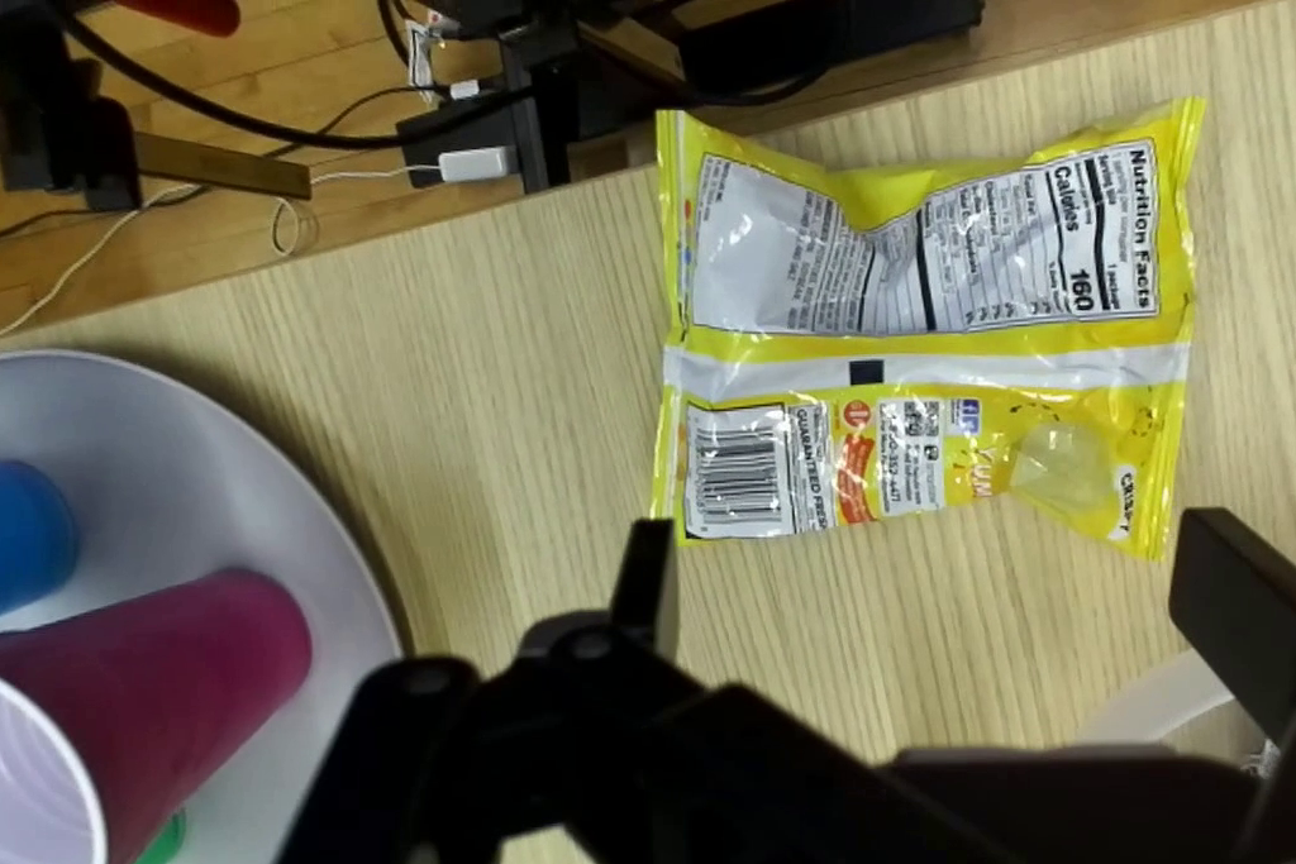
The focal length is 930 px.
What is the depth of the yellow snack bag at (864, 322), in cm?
26.3
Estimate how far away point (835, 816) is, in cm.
8.0
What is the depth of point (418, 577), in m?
0.344
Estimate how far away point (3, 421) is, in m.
0.360
